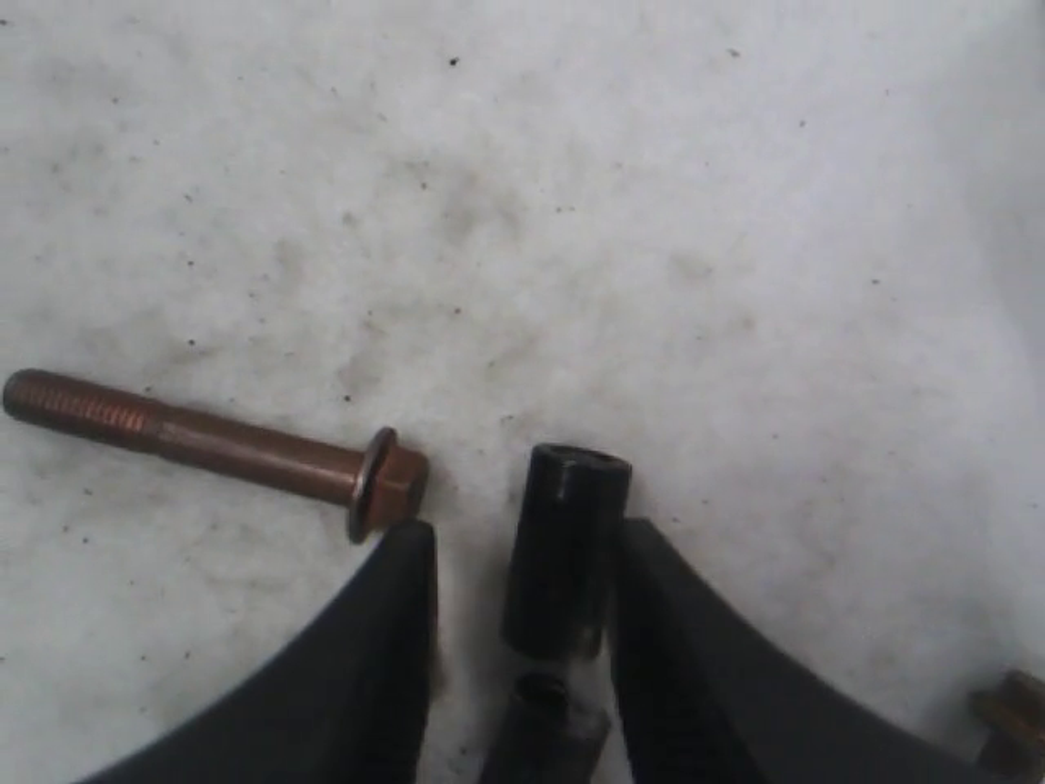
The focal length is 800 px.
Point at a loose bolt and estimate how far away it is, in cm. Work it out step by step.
Location: (211, 449)
Opposite edges: (60, 432), (423, 493)
Span in pixels = sqrt((423 - 60)^2 + (493 - 432)^2) = 368 px
Physical span ≈ 6.5 cm
Distance from the camera = focal length * physical span / span in pixels = 800 * 6.5 / 368 = 14.1 cm
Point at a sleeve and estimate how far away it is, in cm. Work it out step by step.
Location: (567, 533)
Opposite edges: (544, 660), (584, 450)
Span in pixels = sqrt((584 - 544)^2 + (660 - 450)^2) = 214 px
Physical span ≈ 3.5 cm
Distance from the camera = focal length * physical span / span in pixels = 800 * 3.5 / 214 = 13.1 cm
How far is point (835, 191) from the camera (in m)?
0.147
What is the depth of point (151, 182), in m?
0.145
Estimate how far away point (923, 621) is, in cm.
14.9
